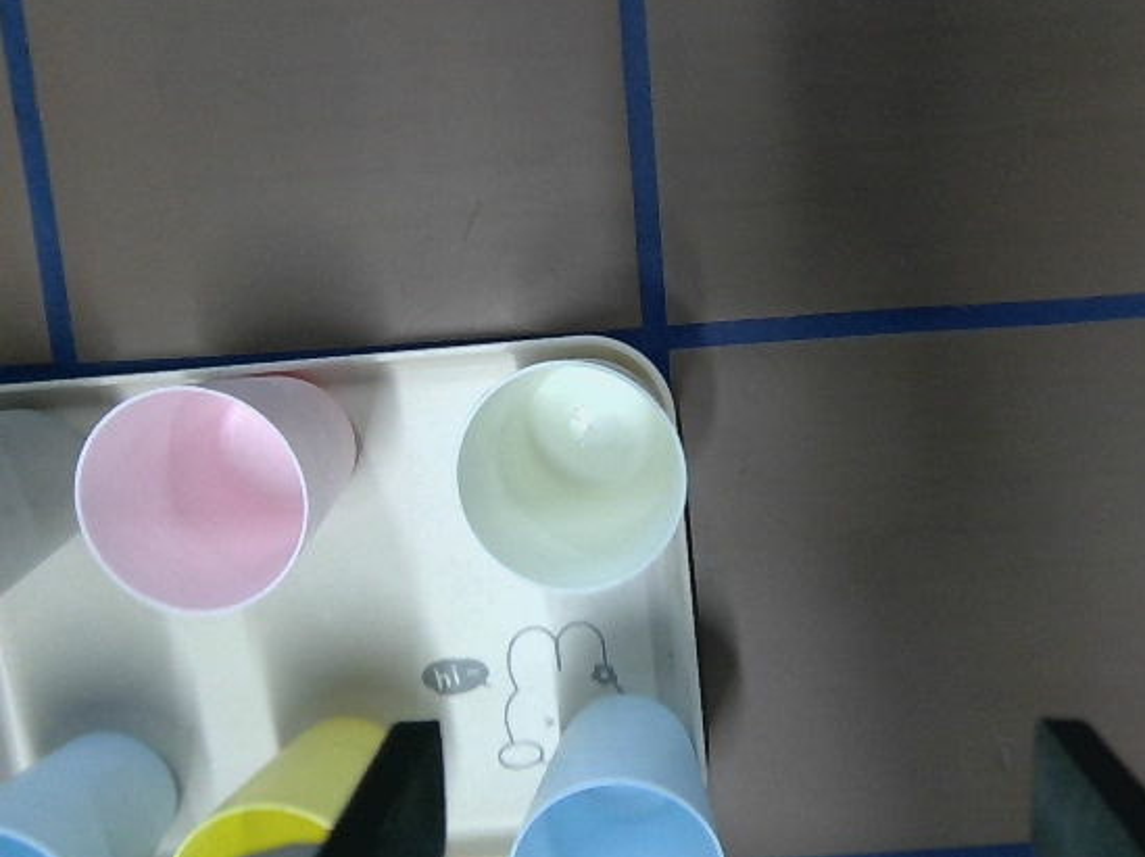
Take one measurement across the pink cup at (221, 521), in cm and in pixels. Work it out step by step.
True size ≈ 8.1 cm
Opposite edges: (204, 387), (233, 608)
Size in pixels = √((233 − 204)² + (608 − 387)²) = 223 px
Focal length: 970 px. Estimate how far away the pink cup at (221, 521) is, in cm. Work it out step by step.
Depth = focal length × true size / size in pixels = 970 × 8.1 / 223 = 35.2 cm
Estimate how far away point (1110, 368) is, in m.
0.394
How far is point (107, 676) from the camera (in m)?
0.410
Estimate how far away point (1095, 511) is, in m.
0.404
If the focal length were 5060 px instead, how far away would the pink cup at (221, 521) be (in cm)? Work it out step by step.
Depth = focal length × true size / size in pixels = 5060 × 8.1 / 223 = 183.8 cm
